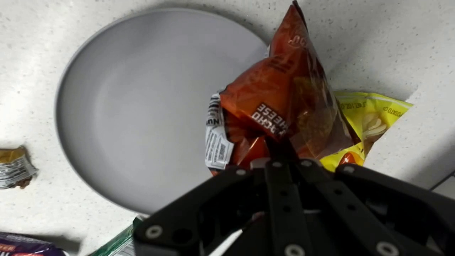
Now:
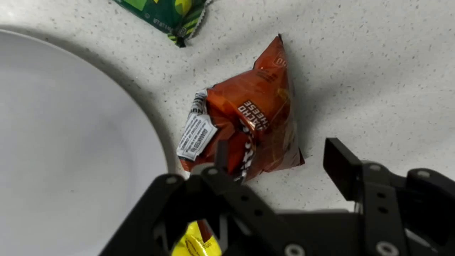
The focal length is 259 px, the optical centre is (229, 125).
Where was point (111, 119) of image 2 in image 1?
[237, 59]
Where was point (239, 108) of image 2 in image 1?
moved
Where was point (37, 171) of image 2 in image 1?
[193, 121]
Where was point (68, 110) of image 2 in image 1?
[203, 63]
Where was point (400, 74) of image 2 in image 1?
out of view
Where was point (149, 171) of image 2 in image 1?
hidden
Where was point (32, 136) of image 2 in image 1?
[183, 94]
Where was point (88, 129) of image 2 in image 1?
[221, 74]
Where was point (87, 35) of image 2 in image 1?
out of view
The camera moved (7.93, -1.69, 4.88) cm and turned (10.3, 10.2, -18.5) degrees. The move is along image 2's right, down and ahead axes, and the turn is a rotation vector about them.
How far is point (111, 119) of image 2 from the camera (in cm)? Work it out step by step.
Match in image 1: (237, 59)
Lens distortion: small
With the camera's turn undone = (237, 59) rotated by (-10.3, -10.2, 18.5) degrees = (205, 105)
Disparity in x = 205 - 111 = 94 px
Pixels from centre = 205 - 229 = -24 px
Depth = (focal length * move right - pixels from centre * move ahead) / disparity = (259 * 7.93 - (-24) * 4.88) / 94 = (2053.87 - (-117.12)) / 94 = 2170.99 / 94 = 23.1 cm
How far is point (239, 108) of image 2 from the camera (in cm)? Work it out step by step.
Match in image 1: it moved, so can't triangulate
Depth ≈ 18.6 cm
